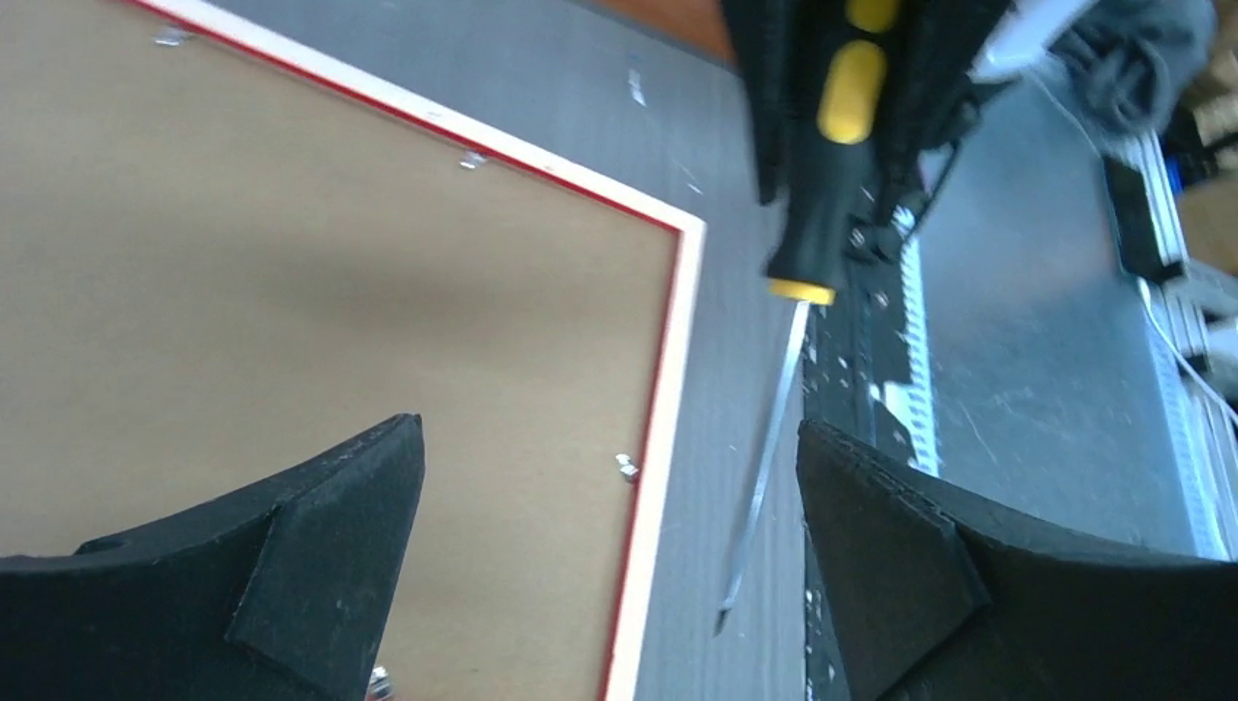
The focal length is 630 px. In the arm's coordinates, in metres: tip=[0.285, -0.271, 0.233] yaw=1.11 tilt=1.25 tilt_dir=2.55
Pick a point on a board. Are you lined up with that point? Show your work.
Board: pixel (289, 273)
Going straight down, the gripper lands at: (465, 517)
Error right in the image ≈ -0.103 m
Error up in the image ≈ 0.119 m
Image right, in the arm's axes = (cos(yaw), sin(yaw)) = (cos(1.11), sin(1.11)) = (0.445, 0.896)
Image up, in the arm's axes = (-sin(yaw), cos(yaw)) = (-0.896, 0.445)
Move = error right * image right + error up * image up = -0.103 * (0.445, 0.896) + 0.119 * (-0.896, 0.445) = (-0.152, -0.039) m
Target = tip + move = (0.285, -0.271) + (-0.152, -0.039) = (0.133, -0.310) m
Distance to move = sqrt((-0.152)^2 + (-0.039)^2) = 0.157 m
Lined up (within 0.02 m)? 0.157 >= 0.02, so no
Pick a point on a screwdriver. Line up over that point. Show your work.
Screwdriver: pixel (840, 59)
Going straight down, the gripper lands at: (465, 517)
Error right in the image ≈ 0.043 m
Error up in the image ≈ 0.086 m
Image right, in the arm's axes = (cos(yaw), sin(yaw)) = (cos(1.11), sin(1.11)) = (0.445, 0.896)
Image up, in the arm's axes = (-sin(yaw), cos(yaw)) = (-0.896, 0.445)
Move = error right * image right + error up * image up = 0.043 * (0.445, 0.896) + 0.086 * (-0.896, 0.445) = (-0.058, 0.077) m
Target = tip + move = (0.285, -0.271) + (-0.058, 0.077) = (0.227, -0.194) m
Distance to move = sqrt((-0.058)^2 + 0.077^2) = 0.096 m
Lined up before moving (within 0.02 m)? 0.096 >= 0.02, so no
